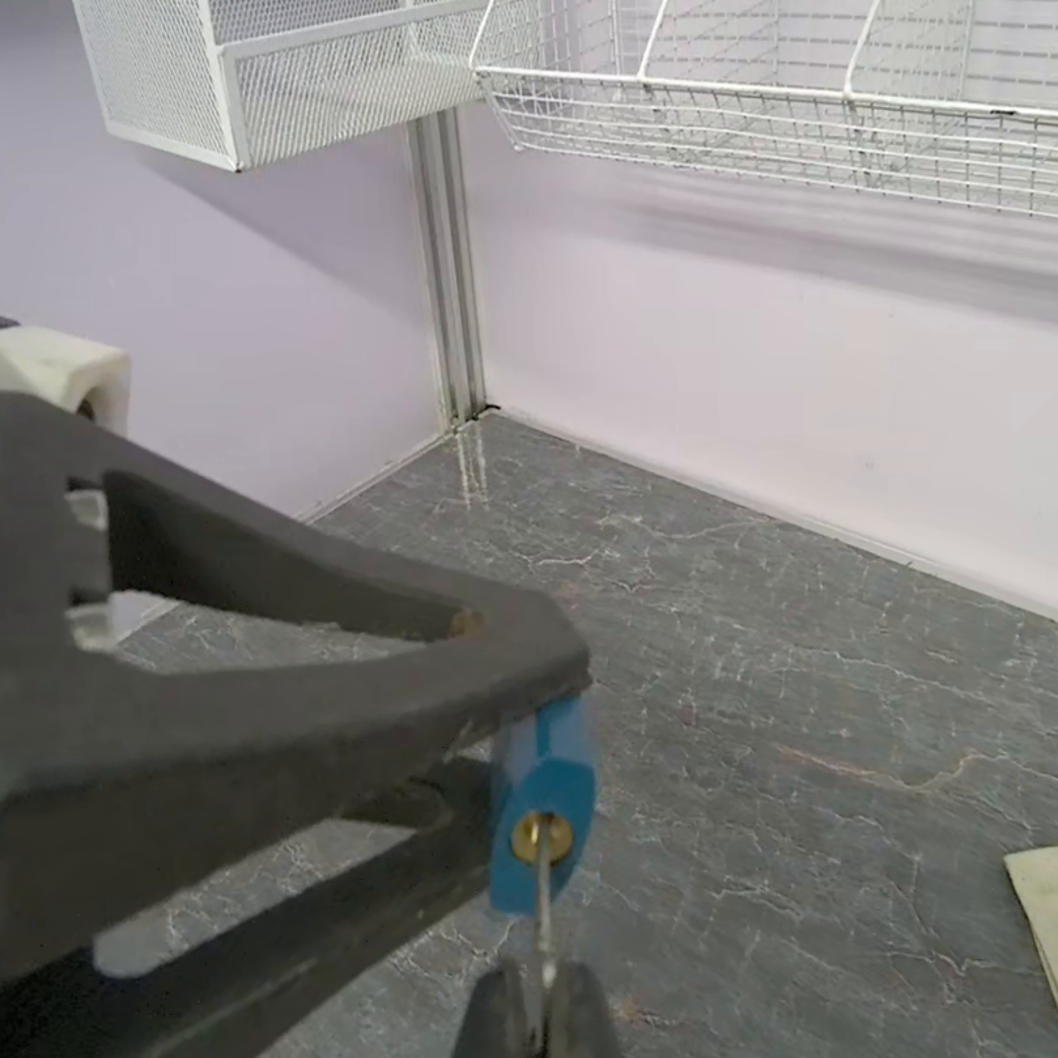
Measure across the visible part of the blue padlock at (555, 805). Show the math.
True size ≈ 1.3 cm
Opposite edges: (495, 804), (594, 806)
Size in the image = sqrt((594 - 495)^2 + (806 - 804)^2) = 99 px
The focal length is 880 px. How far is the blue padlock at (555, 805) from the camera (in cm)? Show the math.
Distance = focal length * true size / size in the image = 880 * 1.3 / 99 = 11.6 cm
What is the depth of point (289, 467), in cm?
74.9
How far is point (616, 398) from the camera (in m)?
0.77
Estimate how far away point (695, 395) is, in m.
0.71
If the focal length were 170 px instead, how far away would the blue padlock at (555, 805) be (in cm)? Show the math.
Distance = focal length * true size / size in the image = 170 * 1.3 / 99 = 2.2 cm
